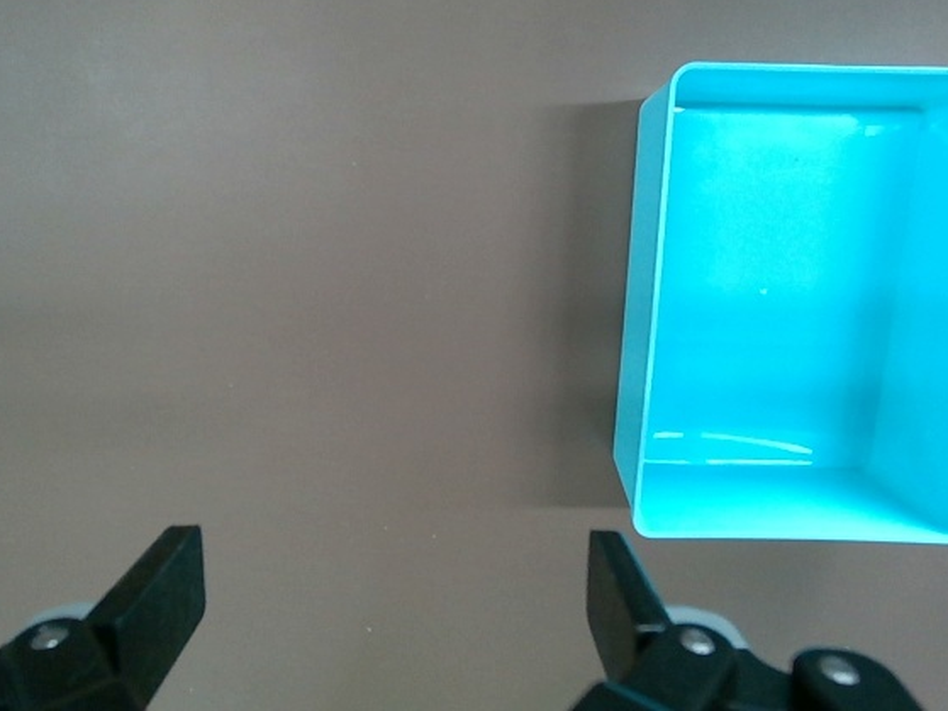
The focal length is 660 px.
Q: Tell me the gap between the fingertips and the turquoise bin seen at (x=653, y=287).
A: Around 32.0 cm
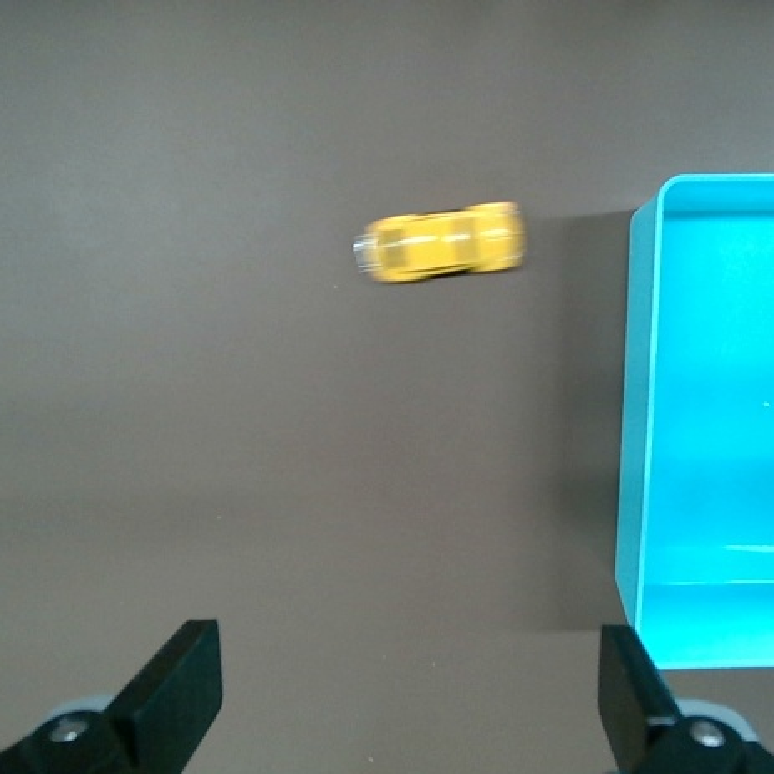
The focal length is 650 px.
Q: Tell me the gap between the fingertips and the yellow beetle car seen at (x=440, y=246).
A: Around 35.9 cm
